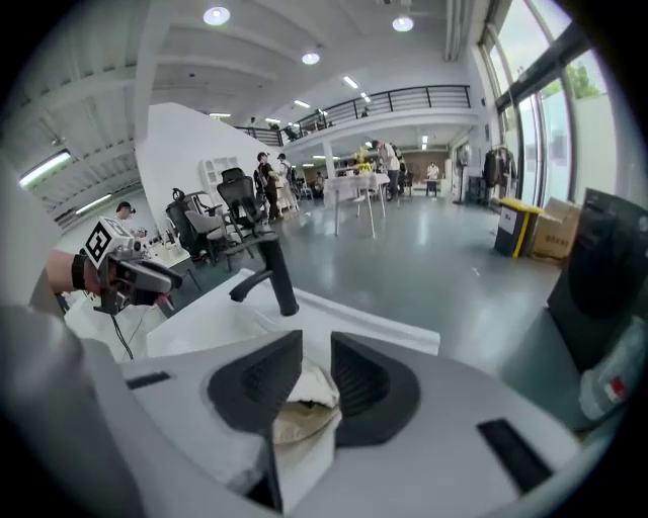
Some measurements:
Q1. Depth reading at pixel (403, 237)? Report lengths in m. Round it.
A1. 1.7 meters

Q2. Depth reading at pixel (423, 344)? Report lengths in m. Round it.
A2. 0.2 meters

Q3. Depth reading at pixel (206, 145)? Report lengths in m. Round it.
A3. 2.6 meters

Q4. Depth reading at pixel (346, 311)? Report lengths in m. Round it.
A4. 0.3 meters

